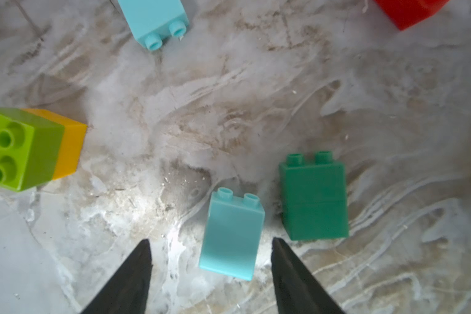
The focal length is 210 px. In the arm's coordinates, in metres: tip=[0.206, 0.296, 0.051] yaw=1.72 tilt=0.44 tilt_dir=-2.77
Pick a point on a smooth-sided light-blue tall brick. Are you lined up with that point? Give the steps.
Smooth-sided light-blue tall brick: pixel (230, 233)
Going straight down, the gripper lands at: (217, 227)
Offset right in the picture: about 0.008 m
Offset up in the picture: about -0.003 m
Picture right, in the arm's axes = (cos(yaw), sin(yaw)) = (cos(1.72), sin(1.72)) = (-0.149, 0.989)
Picture up, in the arm's axes = (-sin(yaw), cos(yaw)) = (-0.989, -0.149)
Move = offset right * picture right + offset up * picture up = 0.008 * (-0.149, 0.989) + (-0.003) * (-0.989, -0.149) = (0.002, 0.008) m
Target = tip + move = (0.206, 0.296) + (0.002, 0.008) = (0.208, 0.304) m
Length of the move = sqrt(0.002^2 + 0.008^2) = 0.008 m
Lined up (within 0.02 m)? 0.008 < 0.02, so yes
